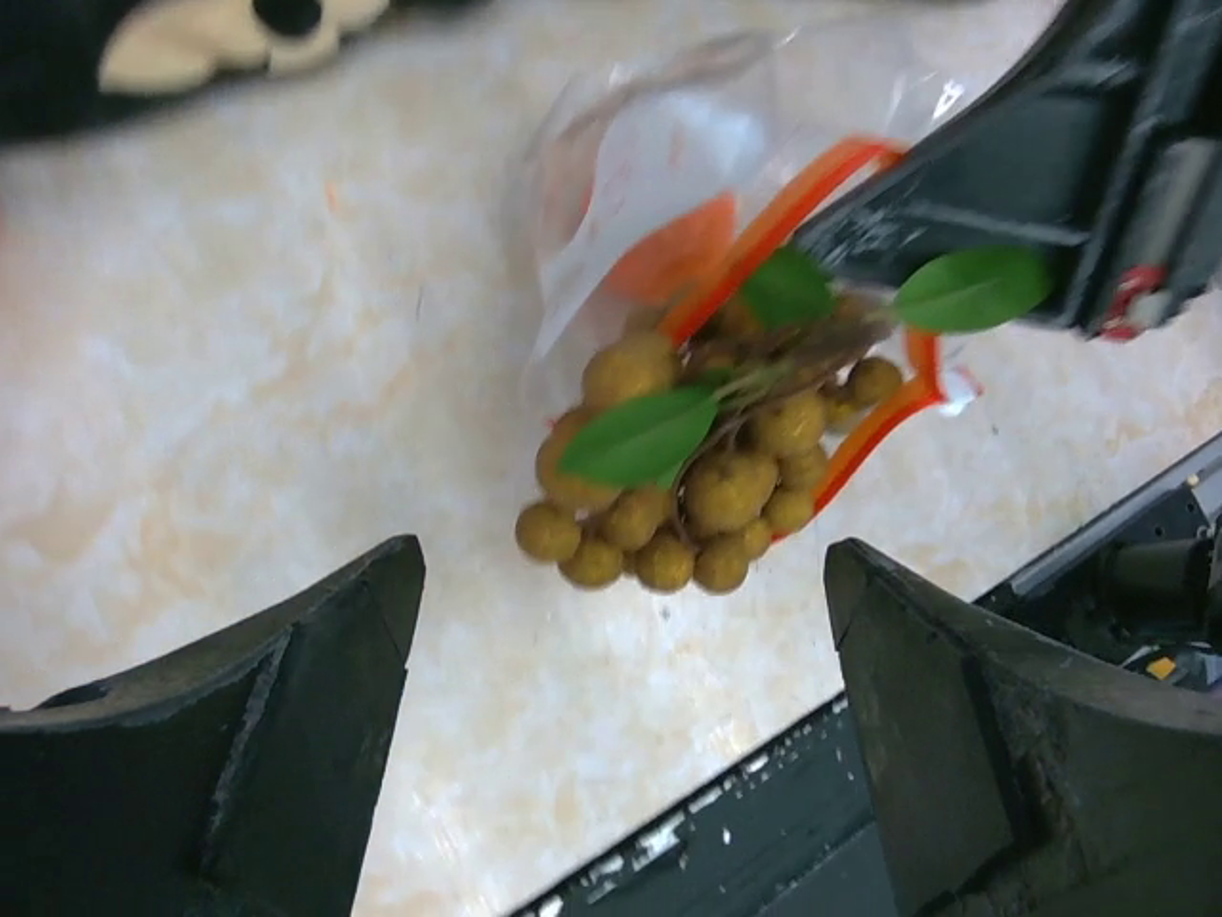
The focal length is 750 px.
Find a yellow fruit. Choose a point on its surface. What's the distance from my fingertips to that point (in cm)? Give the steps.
Where the fingertips would meet: at (625, 556), depth ≈ 14.9 cm
Yellow fruit: at (548, 533), depth ≈ 23.5 cm
Ahead = object depth - fingertip depth = 23.5 - 14.9 = 8.6 cm
Right of the fingertips ≈ -2.3 cm
Down from the fingertips ≈ 0.4 cm
Straight-line distance = √(ahead² + right² + down²) = √(8.6² + (-2.3)² + 0.4²) = 8.9 cm
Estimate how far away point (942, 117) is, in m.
0.524
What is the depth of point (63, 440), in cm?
31.8
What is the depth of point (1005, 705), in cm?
7.8
